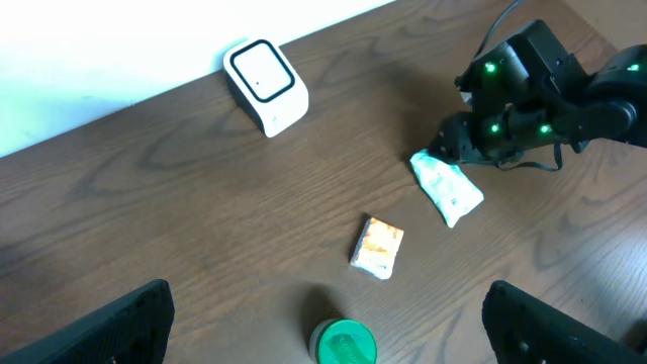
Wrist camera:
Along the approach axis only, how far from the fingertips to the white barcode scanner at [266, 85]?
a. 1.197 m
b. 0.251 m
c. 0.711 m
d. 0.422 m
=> d.
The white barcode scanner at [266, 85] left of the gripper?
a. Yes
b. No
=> a.
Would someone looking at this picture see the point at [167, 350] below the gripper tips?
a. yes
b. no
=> a.
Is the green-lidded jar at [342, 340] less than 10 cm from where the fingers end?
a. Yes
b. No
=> b.
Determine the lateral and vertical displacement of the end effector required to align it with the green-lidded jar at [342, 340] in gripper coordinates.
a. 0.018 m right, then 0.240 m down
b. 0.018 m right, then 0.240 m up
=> a.
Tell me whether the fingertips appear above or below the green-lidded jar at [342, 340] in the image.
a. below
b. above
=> b.
